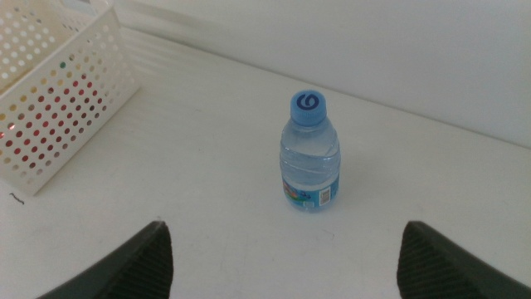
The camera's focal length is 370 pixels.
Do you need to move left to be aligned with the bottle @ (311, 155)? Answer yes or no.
no
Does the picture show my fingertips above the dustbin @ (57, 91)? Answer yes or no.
no
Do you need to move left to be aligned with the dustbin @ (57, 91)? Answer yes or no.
yes
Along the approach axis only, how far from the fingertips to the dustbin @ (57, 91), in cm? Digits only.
35.7
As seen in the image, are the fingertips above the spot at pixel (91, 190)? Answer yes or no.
no
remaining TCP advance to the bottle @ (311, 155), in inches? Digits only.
9.0
